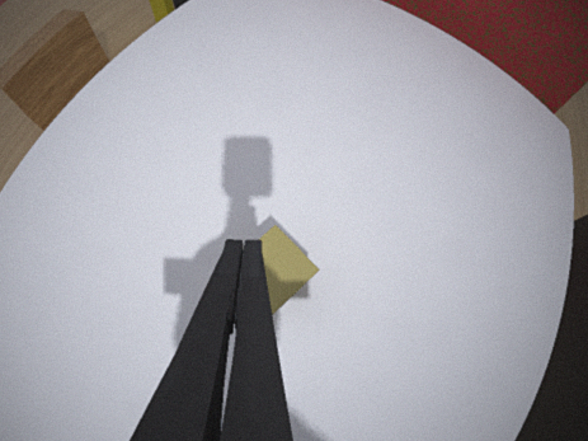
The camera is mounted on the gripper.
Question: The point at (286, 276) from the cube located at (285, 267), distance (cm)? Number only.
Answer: 0.5

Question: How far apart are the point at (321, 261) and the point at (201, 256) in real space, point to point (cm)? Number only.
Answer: 8.8

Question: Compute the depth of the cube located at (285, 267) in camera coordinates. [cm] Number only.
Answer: 16.7

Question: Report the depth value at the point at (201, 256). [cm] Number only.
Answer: 20.2

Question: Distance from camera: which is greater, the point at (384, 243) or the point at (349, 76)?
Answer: point at (349, 76)

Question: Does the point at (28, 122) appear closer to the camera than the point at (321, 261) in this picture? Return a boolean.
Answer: False

